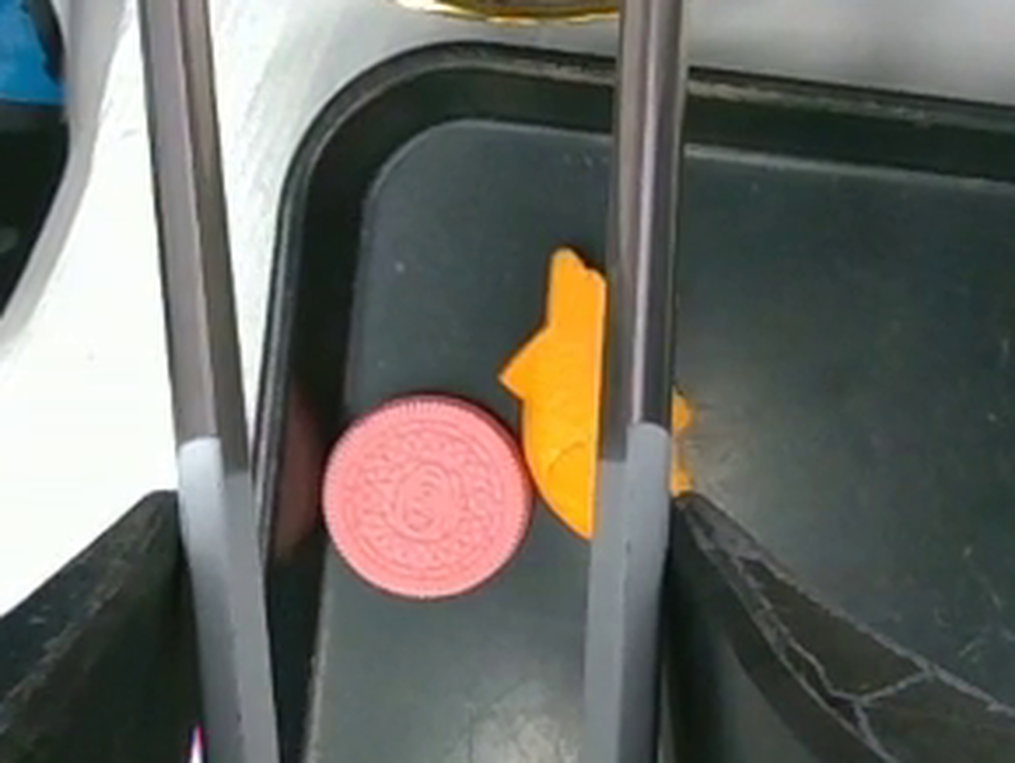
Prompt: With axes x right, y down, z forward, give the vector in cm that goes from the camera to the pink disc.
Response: (-0.4, 2.7, 33.1)

